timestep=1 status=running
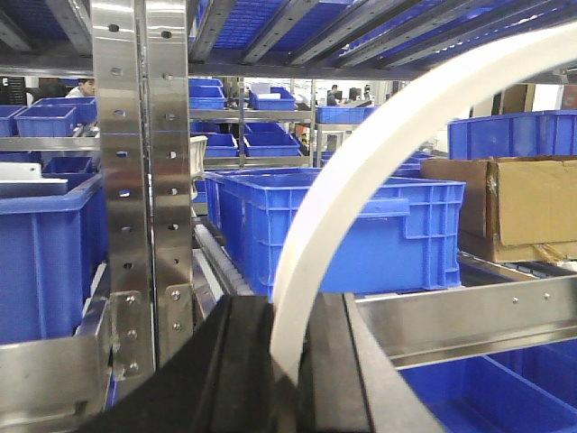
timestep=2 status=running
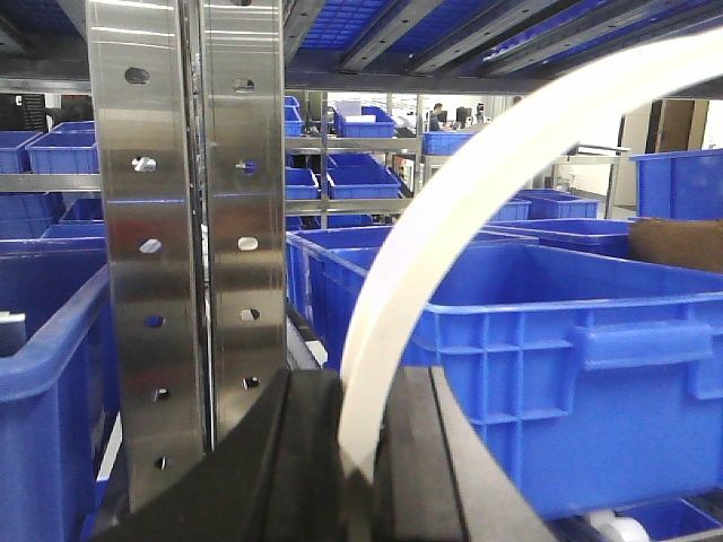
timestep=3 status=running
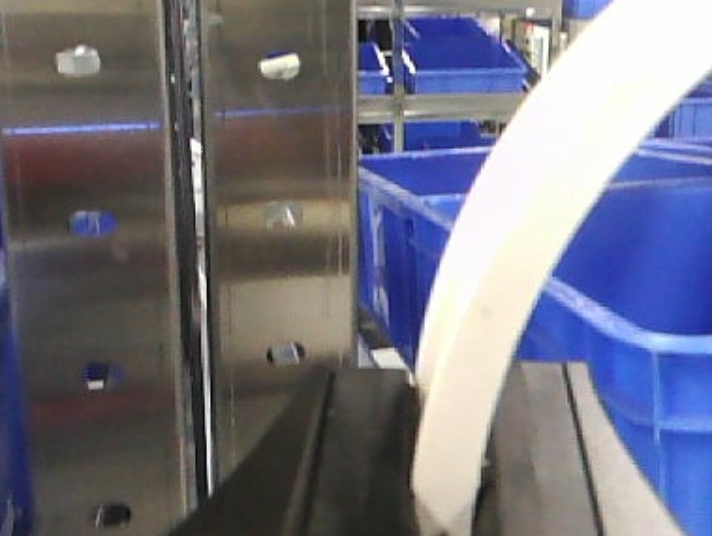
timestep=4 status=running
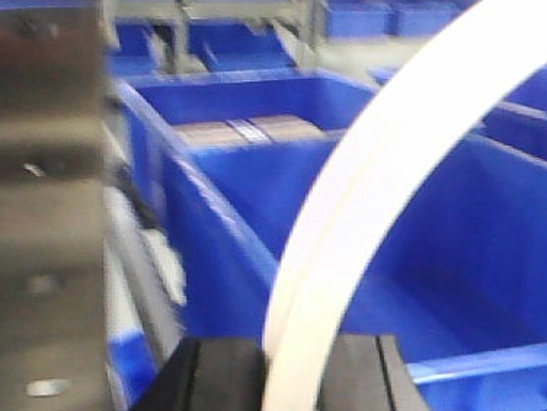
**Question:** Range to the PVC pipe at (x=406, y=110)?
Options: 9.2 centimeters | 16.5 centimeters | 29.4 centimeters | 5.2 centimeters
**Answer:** 9.2 centimeters

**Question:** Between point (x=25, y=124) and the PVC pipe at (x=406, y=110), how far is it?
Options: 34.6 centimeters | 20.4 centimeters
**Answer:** 20.4 centimeters

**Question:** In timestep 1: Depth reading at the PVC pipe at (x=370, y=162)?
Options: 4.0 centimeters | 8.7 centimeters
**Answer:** 8.7 centimeters

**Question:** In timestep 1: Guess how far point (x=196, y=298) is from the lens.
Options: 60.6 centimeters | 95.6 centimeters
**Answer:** 60.6 centimeters

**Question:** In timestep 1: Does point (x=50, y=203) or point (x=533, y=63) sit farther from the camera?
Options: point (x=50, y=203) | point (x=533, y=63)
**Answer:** point (x=50, y=203)

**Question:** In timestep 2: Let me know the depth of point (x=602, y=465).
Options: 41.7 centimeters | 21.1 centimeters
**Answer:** 41.7 centimeters

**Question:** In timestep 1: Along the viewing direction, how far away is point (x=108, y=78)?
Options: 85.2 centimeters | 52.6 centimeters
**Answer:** 52.6 centimeters

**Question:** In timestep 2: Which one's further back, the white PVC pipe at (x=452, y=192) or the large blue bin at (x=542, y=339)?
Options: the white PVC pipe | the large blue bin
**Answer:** the large blue bin

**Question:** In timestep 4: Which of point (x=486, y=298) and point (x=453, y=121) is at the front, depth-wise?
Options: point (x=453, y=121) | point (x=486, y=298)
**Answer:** point (x=453, y=121)

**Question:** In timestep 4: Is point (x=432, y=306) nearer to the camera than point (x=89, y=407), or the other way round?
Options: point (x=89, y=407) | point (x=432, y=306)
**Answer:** point (x=89, y=407)

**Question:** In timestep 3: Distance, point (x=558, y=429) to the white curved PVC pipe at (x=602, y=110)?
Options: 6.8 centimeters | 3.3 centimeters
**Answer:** 3.3 centimeters

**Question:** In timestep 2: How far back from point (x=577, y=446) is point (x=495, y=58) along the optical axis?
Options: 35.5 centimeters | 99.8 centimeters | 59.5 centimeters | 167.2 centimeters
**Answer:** 59.5 centimeters

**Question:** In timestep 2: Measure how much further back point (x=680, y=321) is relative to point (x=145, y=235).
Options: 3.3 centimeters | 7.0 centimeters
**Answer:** 7.0 centimeters

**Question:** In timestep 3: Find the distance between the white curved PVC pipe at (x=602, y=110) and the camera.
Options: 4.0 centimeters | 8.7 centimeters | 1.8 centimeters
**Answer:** 8.7 centimeters

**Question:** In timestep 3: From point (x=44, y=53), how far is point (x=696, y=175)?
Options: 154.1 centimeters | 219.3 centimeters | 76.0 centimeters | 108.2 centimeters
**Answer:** 76.0 centimeters

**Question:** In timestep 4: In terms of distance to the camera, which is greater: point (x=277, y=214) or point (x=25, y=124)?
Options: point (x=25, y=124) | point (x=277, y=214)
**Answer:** point (x=277, y=214)

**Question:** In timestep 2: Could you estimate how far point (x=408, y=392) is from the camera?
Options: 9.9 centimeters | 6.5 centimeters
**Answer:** 9.9 centimeters

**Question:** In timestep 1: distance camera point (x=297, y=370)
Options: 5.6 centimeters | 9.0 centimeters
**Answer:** 9.0 centimeters

